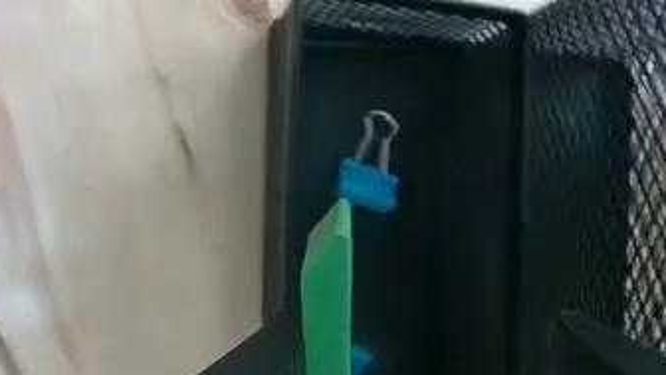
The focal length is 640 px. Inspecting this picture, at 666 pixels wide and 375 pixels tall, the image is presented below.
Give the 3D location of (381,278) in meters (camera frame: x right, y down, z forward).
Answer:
(0.013, 0.024, 0.168)

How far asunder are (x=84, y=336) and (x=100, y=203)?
0.101ft

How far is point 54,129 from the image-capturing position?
152 mm

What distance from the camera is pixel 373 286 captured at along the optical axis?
0.167m

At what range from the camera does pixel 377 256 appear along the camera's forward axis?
168mm

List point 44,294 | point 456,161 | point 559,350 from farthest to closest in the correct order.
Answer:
point 456,161, point 44,294, point 559,350

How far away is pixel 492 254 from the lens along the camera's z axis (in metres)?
0.158

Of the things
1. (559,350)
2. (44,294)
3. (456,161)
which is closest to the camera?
(559,350)

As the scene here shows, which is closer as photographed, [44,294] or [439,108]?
[44,294]

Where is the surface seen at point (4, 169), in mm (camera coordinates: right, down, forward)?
(-72, -4, 149)

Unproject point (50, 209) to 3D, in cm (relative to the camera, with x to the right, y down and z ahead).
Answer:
(-6.3, 0.5, 15.1)

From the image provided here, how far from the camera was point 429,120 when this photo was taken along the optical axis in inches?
6.78

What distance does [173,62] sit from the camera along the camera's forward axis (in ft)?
0.521

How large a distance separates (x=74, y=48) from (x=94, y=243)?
0.146 feet

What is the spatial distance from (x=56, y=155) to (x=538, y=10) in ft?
0.390

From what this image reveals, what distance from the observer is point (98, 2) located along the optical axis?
0.155m

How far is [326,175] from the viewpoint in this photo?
16.5 cm

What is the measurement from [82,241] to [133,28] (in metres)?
0.051

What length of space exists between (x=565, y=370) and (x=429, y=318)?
7.4 cm

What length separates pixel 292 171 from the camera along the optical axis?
14.4 cm

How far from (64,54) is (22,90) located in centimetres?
1.2

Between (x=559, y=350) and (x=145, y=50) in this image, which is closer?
(x=559, y=350)
